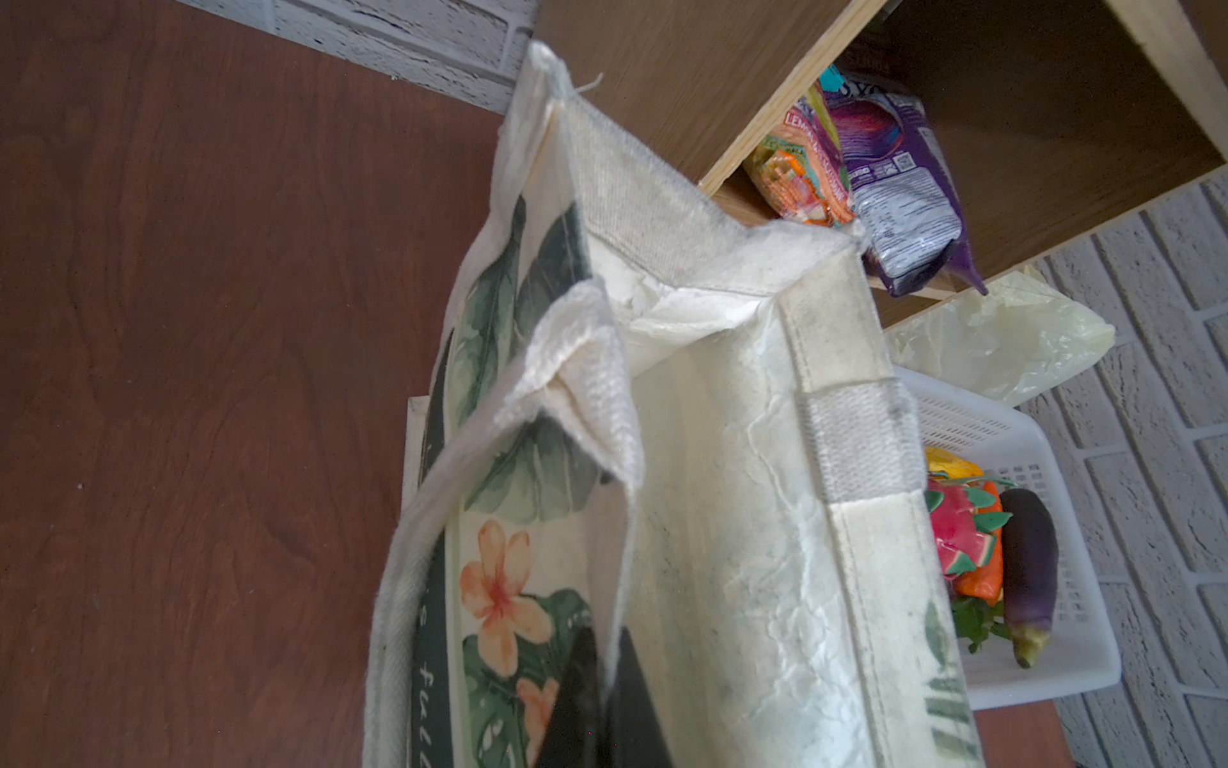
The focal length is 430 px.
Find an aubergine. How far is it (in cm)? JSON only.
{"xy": [1030, 537], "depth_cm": 46.9}
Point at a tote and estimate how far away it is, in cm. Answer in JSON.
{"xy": [595, 454], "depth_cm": 8.3}
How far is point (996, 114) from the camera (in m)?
0.344
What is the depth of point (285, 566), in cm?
24.9
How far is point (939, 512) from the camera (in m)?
0.395
